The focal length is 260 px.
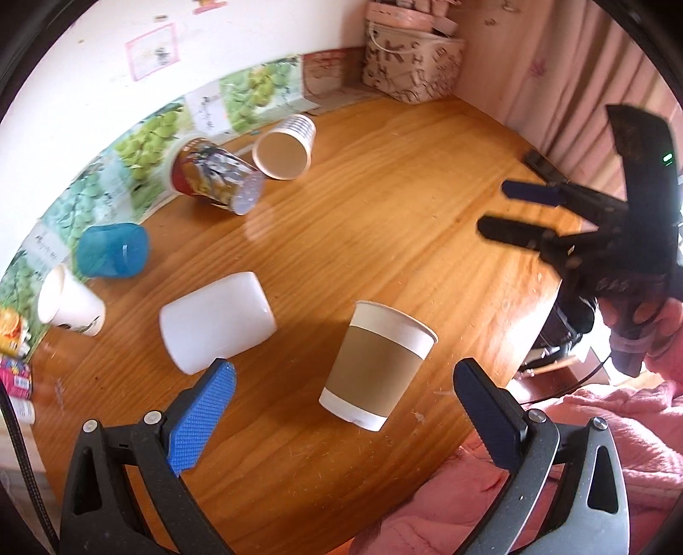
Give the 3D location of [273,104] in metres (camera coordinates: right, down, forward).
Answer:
(-0.128, -0.336, 0.390)

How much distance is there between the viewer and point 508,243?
133 mm

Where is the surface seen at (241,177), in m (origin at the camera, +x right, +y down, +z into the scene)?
(-0.105, -0.112, 0.243)

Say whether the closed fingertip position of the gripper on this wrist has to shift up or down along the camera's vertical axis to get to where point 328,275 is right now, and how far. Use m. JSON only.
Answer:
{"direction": "up", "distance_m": 0.045}

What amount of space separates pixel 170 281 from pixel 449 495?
0.352m

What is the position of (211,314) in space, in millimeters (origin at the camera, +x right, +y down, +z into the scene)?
(-102, 23, 184)

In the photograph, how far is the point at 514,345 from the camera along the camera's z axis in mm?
235

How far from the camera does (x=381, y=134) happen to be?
37.0 cm

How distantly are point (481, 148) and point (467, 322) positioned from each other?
34.0 cm

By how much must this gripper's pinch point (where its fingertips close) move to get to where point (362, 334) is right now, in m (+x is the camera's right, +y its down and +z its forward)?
(0.014, -0.002, 0.044)

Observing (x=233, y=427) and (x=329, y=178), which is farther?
(x=329, y=178)

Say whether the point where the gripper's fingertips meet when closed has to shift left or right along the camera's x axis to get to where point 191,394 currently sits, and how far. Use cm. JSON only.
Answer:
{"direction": "left", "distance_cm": 5.3}

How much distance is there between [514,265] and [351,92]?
455 millimetres

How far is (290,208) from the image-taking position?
29.5 cm

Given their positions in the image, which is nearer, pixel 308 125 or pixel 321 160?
pixel 308 125

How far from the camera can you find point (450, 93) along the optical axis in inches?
18.62

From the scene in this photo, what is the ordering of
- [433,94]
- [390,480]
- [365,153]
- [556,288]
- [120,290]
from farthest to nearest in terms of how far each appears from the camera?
[433,94] → [365,153] → [556,288] → [120,290] → [390,480]

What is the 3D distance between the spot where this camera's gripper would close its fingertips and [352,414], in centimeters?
6.4

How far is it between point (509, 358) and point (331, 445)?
7.79 inches

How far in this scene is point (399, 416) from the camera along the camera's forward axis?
0.207m

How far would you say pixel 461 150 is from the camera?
1.215ft

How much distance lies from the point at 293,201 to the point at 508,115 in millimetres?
541

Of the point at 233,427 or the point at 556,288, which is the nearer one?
the point at 233,427

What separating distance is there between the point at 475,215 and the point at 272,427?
0.337 metres

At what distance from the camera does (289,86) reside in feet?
1.234

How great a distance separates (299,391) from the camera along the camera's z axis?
21.4 cm

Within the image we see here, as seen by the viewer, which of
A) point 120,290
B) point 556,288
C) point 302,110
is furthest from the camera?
point 302,110
